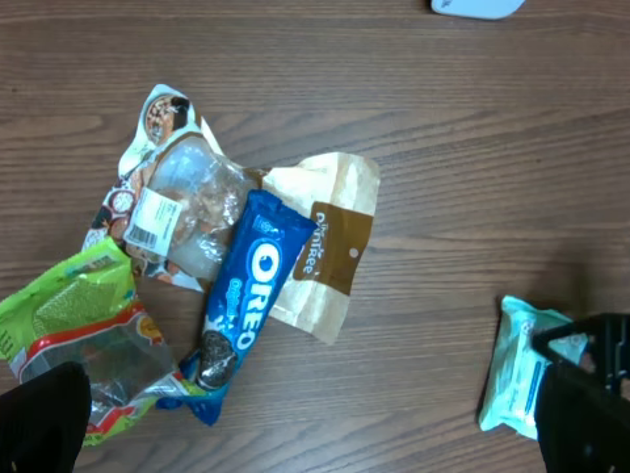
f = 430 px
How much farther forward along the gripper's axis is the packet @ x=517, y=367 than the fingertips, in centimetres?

Along where the gripper points, the separation between its tips and the packet @ x=517, y=367 is 22.8 cm.

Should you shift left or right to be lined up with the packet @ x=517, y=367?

In the photo, the packet @ x=517, y=367 is found to the right of the gripper.

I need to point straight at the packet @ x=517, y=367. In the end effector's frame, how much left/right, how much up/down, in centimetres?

The in-plane displacement from the gripper axis to the packet @ x=517, y=367 amounts to 19.3 cm to the right and 20.6 cm down.

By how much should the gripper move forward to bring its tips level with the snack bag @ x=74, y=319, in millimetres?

The forward distance from the fingertips along the gripper's axis to the snack bag @ x=74, y=319 is 180 mm.

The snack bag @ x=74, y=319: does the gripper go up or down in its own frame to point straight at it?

In the gripper frame, pointing straight at the snack bag @ x=74, y=319 requires the gripper to move down.

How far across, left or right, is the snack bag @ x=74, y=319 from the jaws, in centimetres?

The lateral offset of the snack bag @ x=74, y=319 from the gripper fingertips is 17.0 cm to the left.

